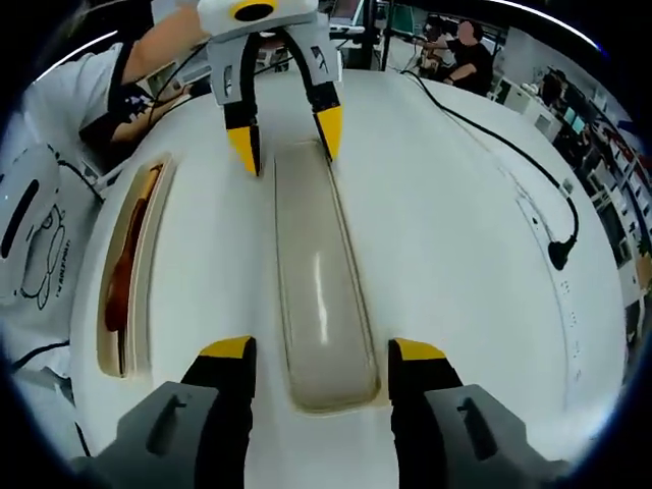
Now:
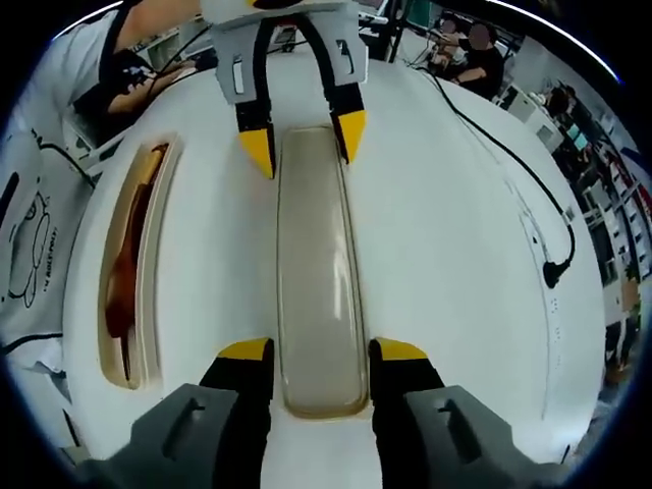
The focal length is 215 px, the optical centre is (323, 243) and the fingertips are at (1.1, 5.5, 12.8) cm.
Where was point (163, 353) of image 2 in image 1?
[154, 345]
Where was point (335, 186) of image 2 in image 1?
[327, 190]
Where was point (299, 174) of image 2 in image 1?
[291, 179]
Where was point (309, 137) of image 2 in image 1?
[301, 148]
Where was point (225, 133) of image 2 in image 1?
[220, 152]
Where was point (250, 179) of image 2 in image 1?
[245, 189]
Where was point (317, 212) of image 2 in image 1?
[312, 213]
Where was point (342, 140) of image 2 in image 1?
[324, 137]
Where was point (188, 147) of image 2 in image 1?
[183, 165]
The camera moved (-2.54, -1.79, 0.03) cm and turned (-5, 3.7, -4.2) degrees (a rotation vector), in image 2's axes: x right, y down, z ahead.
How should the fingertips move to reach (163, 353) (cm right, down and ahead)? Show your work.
Same point in image 1: (154, 345)
Lens distortion: significant, but it mostly cancels in the depth
Corrected for the turn = (154, 345) rotated by (5, -3.7, 4.2) degrees = (130, 315)
Parallax in y = 315 − 353 = -38 px
Pixels from centre = 315 − 243 = 72 px
Depth = (focal length × move down − pixels from centre × move ahead) / parallax = (215 × (-1.79) − 72 × 0.03) / (-38) = (-384.85 − 2.16) / (-38) = -387.01 / (-38) = 10.2 cm
Right of the camera ≈ -11.0 cm
Down from the camera ≈ 7.5 cm
From the fingertips = (right, down, depth) − fingertips = (-11.0, 7.5, 10.2) − (1.1, 5.5, 12.8) = (-12.1, 2.0, -2.6) cm
Between the fingers? no
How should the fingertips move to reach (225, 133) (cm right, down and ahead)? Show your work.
Same point in image 1: (220, 152)
Lens distortion: too large to triangulate
Estimated depth ≈ 19.5 cm
Right of the camera ≈ -10.7 cm
Down from the camera ≈ -12.0 cm
From the fingertips = (right, down, depth) − fingertips = (-10.7, -12.0, 19.5) − (1.1, 5.5, 12.8) = (-11.8, -17.5, 6.7) cm
Between the fingers? no
